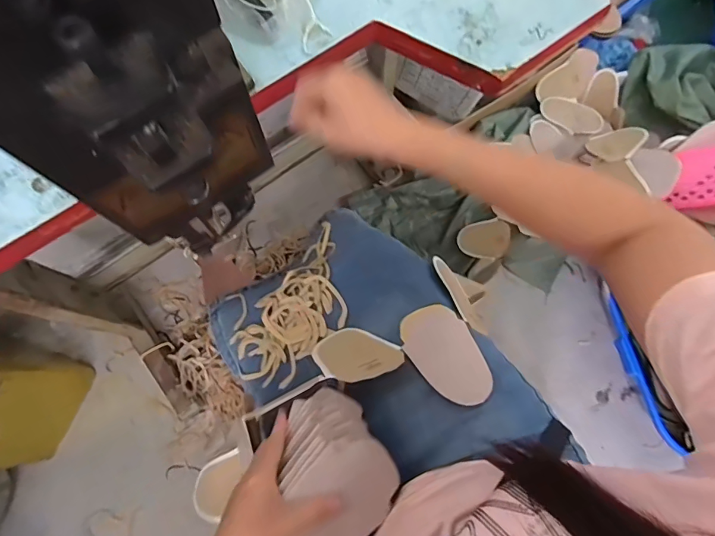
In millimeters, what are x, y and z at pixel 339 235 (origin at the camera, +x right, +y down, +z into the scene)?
(-27, -51, 674)

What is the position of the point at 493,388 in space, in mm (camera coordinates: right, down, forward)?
(164, 146, 528)

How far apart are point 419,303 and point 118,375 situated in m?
0.885

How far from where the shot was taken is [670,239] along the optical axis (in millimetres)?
333

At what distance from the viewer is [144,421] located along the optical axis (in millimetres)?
1074

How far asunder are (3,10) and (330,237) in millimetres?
592

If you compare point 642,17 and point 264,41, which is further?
point 642,17

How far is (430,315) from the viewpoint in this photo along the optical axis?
21.67 inches

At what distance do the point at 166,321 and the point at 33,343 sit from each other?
0.304m

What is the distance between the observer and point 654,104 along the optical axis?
44.87 inches

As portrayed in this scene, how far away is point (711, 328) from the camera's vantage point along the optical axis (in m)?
0.251

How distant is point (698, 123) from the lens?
42.35 inches

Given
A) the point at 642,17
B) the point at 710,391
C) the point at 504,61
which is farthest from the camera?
the point at 642,17

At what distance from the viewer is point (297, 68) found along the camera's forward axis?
1.625 feet

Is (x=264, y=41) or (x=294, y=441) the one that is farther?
(x=264, y=41)

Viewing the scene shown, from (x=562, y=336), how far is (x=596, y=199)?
887mm

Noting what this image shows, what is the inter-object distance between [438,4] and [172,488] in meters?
1.131

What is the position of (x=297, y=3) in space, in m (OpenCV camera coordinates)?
(-0.067, -0.295, 0.488)

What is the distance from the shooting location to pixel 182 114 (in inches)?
5.83

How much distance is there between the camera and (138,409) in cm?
108.4

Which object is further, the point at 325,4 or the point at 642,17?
the point at 642,17

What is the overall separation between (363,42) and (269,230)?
752 mm

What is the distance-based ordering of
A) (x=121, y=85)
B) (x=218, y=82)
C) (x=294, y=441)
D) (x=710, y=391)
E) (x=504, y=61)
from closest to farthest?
(x=121, y=85)
(x=218, y=82)
(x=710, y=391)
(x=294, y=441)
(x=504, y=61)
